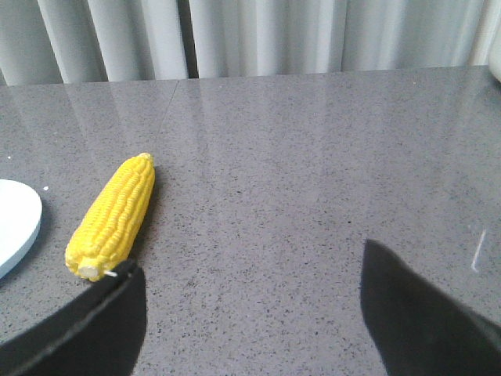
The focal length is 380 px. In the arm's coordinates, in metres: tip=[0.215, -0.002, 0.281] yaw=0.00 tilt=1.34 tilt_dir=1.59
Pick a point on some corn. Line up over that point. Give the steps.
Corn: at (99, 244)
Where the gripper would land: below the picture
Gap right in the picture ≈ -0.136 m
Gap up in the picture ≈ 0.154 m
Picture right, in the arm's axes = (cos(yaw), sin(yaw)) = (cos(0.00), sin(0.00)) = (1.000, 0.000)
Picture up, in the arm's axes = (-sin(yaw), cos(yaw)) = (0.000, 1.000)
Move = gap right × picture right + gap up × picture up = -0.136 × (1.000, 0.000) + 0.154 × (0.000, 1.000) = (-0.136, 0.154) m
New position = tip + move = (0.215, -0.002) + (-0.136, 0.154) = (0.079, 0.152) m
Distance to move = √((-0.136)² + 0.154²) = 0.205 m
Lined up to begin with (within 0.02 m)? 0.205 ≥ 0.02, so no
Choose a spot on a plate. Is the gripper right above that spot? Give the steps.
Plate: at (19, 200)
Where the gripper would land: below the picture
Gap right in the picture ≈ -0.263 m
Gap up in the picture ≈ 0.256 m
Picture right, in the arm's axes = (cos(yaw), sin(yaw)) = (cos(0.00), sin(0.00)) = (1.000, 0.000)
Picture up, in the arm's axes = (-sin(yaw), cos(yaw)) = (0.000, 1.000)
Move = gap right × picture right + gap up × picture up = -0.263 × (1.000, 0.000) + 0.256 × (0.000, 1.000) = (-0.263, 0.256) m
New position = tip + move = (0.215, -0.002) + (-0.263, 0.256) = (-0.048, 0.254) m
Distance to move = √((-0.263)² + 0.256²) = 0.367 m
Lined up (within 0.02 m)? 0.367 ≥ 0.02, so no
